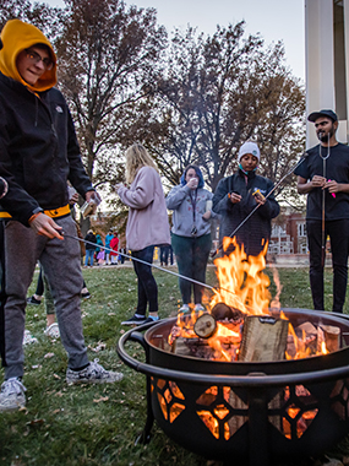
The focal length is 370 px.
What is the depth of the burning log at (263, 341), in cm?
173.6
